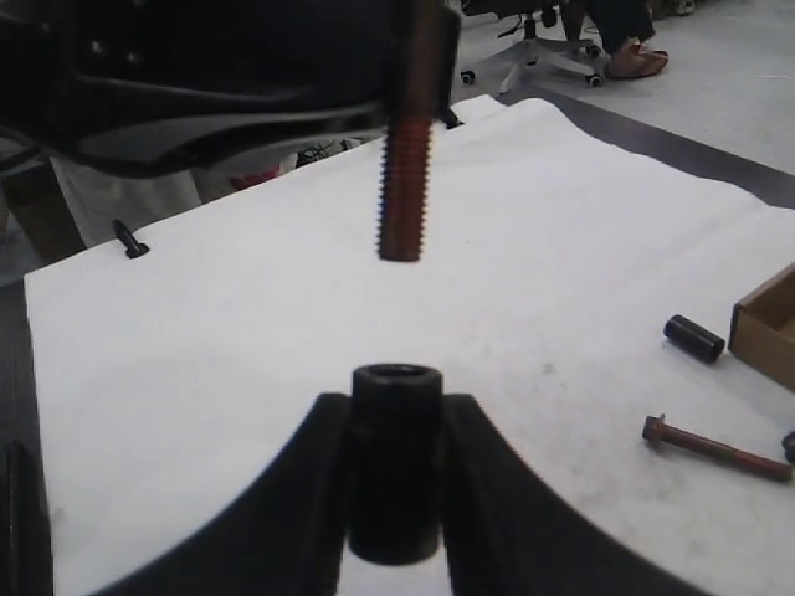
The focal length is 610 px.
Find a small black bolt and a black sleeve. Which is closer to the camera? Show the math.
Small black bolt: at (131, 240), depth ≈ 66.5 cm
Black sleeve: at (395, 466), depth ≈ 10.7 cm
Depths: 10.7 < 66.5
Closer to the camera: black sleeve
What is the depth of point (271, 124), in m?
0.122
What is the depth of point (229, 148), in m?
0.136
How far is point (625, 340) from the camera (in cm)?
43.2
